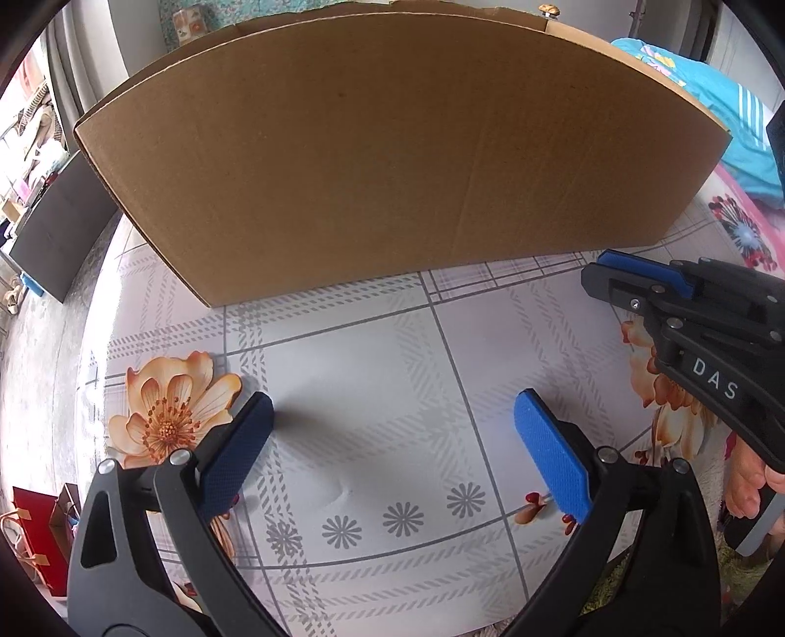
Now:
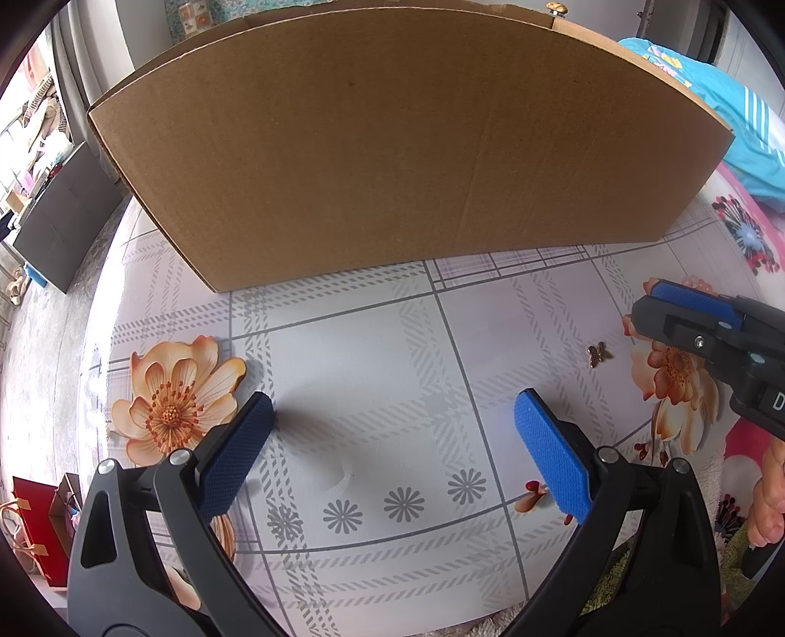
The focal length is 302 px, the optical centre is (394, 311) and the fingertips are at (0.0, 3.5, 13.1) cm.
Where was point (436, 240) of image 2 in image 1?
[431, 252]
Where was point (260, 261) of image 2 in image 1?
[251, 276]
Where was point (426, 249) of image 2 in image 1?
[421, 261]
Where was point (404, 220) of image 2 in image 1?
[394, 233]
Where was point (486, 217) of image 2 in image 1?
[481, 227]
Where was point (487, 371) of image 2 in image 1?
[485, 383]
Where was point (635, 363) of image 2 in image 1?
[634, 370]
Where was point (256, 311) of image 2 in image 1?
[251, 326]
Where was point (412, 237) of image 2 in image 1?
[407, 249]
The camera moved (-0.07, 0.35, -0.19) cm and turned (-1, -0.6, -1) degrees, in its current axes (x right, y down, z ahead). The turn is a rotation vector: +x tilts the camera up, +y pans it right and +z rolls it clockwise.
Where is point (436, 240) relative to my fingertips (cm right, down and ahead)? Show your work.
Match in image 1: (431, 252)
Lens distortion: small
With the camera's turn undone = (431, 252) rotated by (1, 0.6, 1) degrees = (435, 247)
Disparity in y = 247 - 240 = 7 px, too small to triangulate
Depth ≈ 13.1 cm
Right of the camera = (x - centre x) * depth / focal length = (436 - 394) * 13.1 / 302 = 1.8 cm
Down from the camera = (y - centre y) * depth / focal length = (240 - 311) * 13.1 / 302 = -3.1 cm
Offset = (right, down, depth) - fingertips = (1.8, -3.1, 13.1) - (0.0, 3.5, 13.1) = (1.8, -6.6, 0.0) cm
If I closed now, would that point be between the fingertips? no
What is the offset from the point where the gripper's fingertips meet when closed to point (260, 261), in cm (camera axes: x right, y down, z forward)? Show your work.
Match in image 1: (251, 276)
Lens distortion: small
With the camera's turn undone = (251, 276) rotated by (1, 0.6, 1) degrees = (255, 268)
Disparity in y = 268 - 261 = 7 px, too small to triangulate
Depth ≈ 12.2 cm
Right of the camera ≈ -5.9 cm
Down from the camera ≈ -2.2 cm
Offset = (right, down, depth) - fingertips = (-5.9, -2.2, 12.2) - (0.0, 3.5, 13.1) = (-5.9, -5.7, -0.9) cm
If I closed now, would that point be between the fingertips? no
